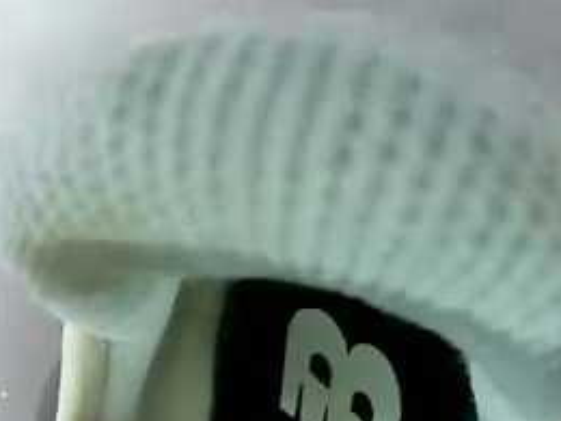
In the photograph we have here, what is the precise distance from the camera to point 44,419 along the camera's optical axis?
13.4 cm

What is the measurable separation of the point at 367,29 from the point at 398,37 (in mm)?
11

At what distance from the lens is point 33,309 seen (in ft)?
0.47

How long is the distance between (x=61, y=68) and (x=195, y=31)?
0.05 meters

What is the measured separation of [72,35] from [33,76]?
0.072 feet

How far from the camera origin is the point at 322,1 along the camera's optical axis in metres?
0.15

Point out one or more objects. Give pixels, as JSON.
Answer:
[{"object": "black insole", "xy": [344, 406]}]

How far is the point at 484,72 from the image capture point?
0.467ft

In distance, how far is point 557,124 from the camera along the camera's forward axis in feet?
0.45

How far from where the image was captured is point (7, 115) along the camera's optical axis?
0.516 ft

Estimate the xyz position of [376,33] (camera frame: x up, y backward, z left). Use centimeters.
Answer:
(6.3, -14.8, -3.2)

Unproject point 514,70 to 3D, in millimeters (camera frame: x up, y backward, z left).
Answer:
(54, -142, -80)

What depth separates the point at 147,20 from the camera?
0.16m

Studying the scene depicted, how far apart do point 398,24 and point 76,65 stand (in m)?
0.12

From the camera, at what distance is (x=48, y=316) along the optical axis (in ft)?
0.46
